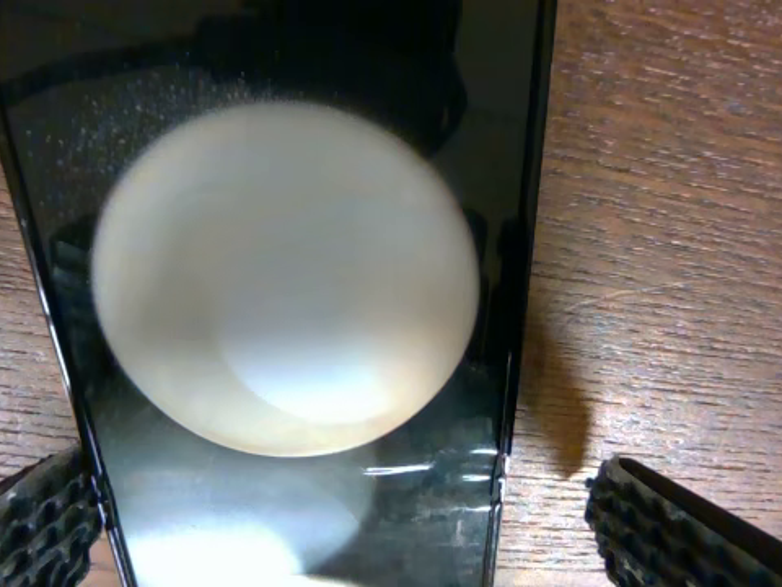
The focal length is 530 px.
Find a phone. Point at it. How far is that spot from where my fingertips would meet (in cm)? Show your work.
Where the fingertips would meet: pixel (354, 482), depth ≈ 9.5 cm
Phone: pixel (375, 514), depth ≈ 10.0 cm
Ahead = object depth − fingertip depth = 10.0 − 9.5 = 0.5 cm
Right of the fingertips ≈ 0.4 cm
Down from the fingertips ≈ 0.8 cm
Straight-line distance = √(ahead² + right² + down²) = √(0.5² + 0.4² + 0.8²) = 1.0 cm
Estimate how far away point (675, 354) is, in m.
0.09
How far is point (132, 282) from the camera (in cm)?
7.7
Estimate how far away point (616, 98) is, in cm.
7.8
